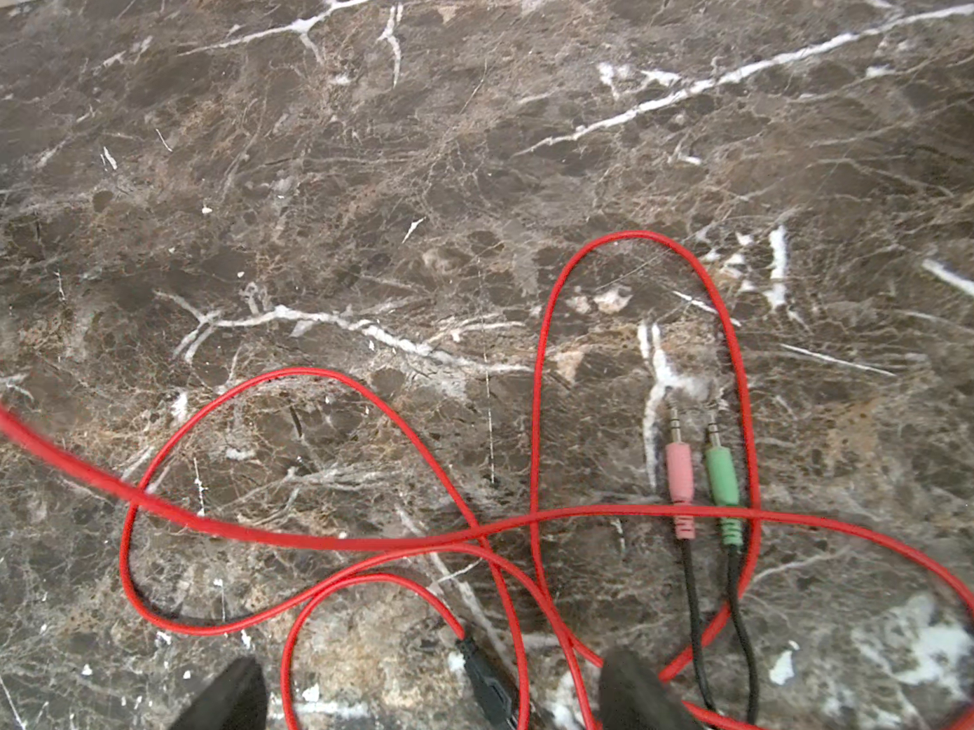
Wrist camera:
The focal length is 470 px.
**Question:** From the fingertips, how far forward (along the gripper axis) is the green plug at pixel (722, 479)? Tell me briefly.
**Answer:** 8.9 cm or so.

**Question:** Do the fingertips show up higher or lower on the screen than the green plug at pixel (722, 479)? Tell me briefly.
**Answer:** In the photo, the fingertips appear lower than the green plug at pixel (722, 479).

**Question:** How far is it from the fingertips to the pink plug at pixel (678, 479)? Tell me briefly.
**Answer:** I estimate 13.6 cm.

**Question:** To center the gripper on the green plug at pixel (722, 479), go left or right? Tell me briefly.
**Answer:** Right!

